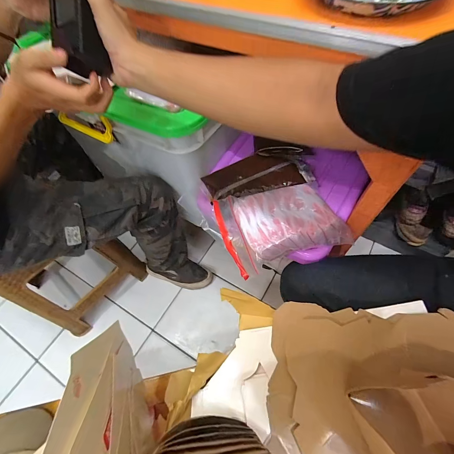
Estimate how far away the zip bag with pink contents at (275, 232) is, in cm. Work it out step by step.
Opposite edges: (223, 243), (330, 207)
Physical span: about 24.1 cm
Span in the image = sqrt((330 - 223)^2 + (243 - 207)^2) = 113 px
Focal length: about 260 px
Distance = focal length * physical span / span in the image = 260 * 24.1 / 113 = 55.5 cm
